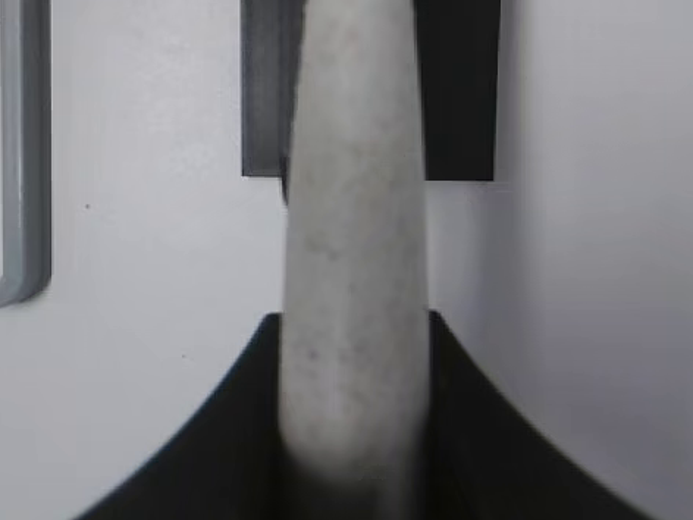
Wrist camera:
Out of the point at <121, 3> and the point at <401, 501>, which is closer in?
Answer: The point at <401, 501>
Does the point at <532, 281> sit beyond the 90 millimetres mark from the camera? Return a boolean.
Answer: True
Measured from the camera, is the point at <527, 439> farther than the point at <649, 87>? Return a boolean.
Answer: False
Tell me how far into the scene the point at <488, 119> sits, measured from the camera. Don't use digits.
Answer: Two hundred fourteen millimetres
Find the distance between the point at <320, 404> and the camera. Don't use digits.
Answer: Eighty-four millimetres
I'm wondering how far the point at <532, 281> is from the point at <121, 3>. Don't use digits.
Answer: One hundred fifty-two millimetres
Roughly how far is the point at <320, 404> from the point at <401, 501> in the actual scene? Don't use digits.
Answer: Fifteen millimetres
